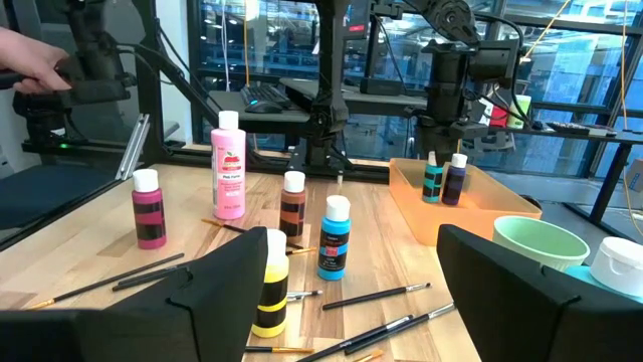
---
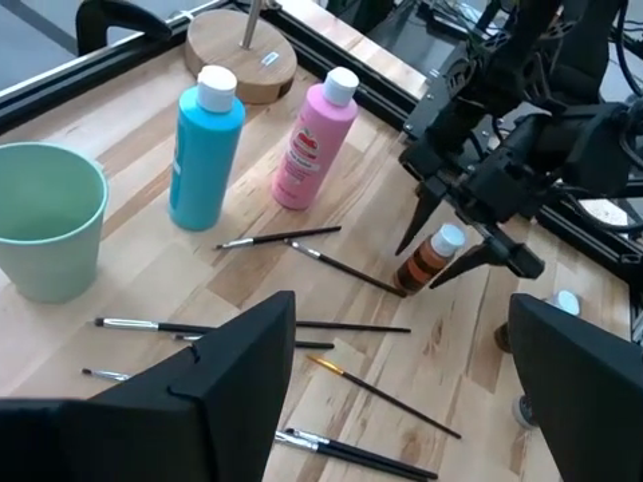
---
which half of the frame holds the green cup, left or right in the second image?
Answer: Left
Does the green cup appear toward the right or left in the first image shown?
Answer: Right
